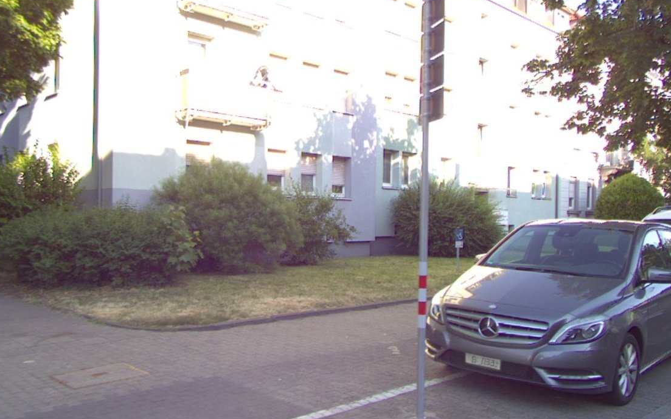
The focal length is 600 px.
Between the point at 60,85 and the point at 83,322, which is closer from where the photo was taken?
the point at 83,322

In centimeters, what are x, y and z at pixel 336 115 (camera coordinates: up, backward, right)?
(290, -1962, 1)

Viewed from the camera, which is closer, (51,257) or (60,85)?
(51,257)

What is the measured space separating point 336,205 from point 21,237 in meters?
10.5

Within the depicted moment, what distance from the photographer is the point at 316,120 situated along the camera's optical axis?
1895 cm

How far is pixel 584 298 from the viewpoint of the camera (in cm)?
536

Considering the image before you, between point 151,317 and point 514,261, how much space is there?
4791mm

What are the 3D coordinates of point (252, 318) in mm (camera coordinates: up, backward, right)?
(-1492, -8488, -1192)

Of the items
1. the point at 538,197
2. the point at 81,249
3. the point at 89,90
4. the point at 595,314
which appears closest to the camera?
the point at 595,314

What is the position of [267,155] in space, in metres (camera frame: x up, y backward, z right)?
(1.52, -17.50, -1.99)

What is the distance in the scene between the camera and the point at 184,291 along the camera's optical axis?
10504 mm

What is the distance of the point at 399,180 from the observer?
22.8 m

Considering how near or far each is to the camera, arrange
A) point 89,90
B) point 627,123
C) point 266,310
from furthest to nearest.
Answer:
point 89,90 → point 627,123 → point 266,310

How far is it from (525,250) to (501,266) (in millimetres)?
457

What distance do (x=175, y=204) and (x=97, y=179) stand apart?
2951 millimetres

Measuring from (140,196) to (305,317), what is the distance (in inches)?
288

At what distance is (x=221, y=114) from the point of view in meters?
15.6

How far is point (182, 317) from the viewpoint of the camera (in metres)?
8.12

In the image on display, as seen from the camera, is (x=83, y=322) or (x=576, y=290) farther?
(x=83, y=322)

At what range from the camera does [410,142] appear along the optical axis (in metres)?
23.1

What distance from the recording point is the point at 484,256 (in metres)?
6.90

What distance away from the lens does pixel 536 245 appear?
752cm

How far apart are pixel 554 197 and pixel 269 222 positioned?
22563mm
